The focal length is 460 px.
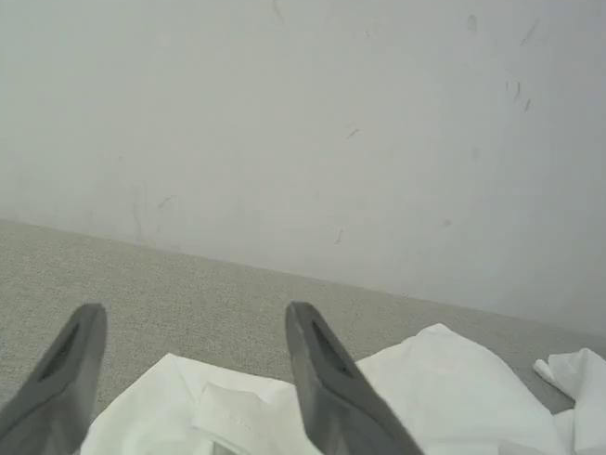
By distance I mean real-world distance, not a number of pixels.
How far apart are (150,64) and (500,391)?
0.444 metres

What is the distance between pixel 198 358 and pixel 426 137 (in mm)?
404

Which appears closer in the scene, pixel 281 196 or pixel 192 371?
pixel 192 371

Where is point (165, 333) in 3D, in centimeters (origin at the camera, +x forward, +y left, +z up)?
(29.5, 9.1, -7.1)

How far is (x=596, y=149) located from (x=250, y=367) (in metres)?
0.525

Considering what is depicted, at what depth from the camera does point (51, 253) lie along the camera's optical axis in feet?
1.178

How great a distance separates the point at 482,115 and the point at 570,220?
0.639 ft

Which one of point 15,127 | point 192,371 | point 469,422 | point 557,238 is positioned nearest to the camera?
point 192,371

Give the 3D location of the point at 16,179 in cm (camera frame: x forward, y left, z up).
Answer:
(52.3, 35.5, 6.1)

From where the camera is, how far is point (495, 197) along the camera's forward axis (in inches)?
24.44

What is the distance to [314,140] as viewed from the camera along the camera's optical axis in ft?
1.829

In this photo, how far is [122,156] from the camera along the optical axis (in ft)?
1.744

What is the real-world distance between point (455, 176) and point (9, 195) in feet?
1.816

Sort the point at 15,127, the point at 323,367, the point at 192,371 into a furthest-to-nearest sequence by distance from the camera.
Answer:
the point at 15,127, the point at 192,371, the point at 323,367

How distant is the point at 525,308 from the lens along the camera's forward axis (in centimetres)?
70.4

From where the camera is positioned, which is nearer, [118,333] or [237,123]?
[118,333]

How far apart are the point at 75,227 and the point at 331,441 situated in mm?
568

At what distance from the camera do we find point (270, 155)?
557mm

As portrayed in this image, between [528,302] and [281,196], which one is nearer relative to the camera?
[281,196]

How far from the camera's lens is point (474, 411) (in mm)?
299

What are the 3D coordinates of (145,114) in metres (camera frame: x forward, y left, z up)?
(0.514, 0.181, 0.131)

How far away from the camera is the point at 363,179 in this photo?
0.587 meters

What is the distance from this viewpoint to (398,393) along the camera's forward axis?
0.301m
